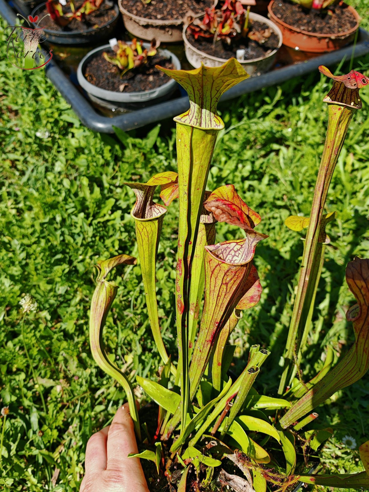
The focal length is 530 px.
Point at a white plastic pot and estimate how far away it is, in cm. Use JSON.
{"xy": [125, 96], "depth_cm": 87.8}
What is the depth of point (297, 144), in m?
0.903
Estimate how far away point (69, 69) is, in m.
0.986
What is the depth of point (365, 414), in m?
0.641
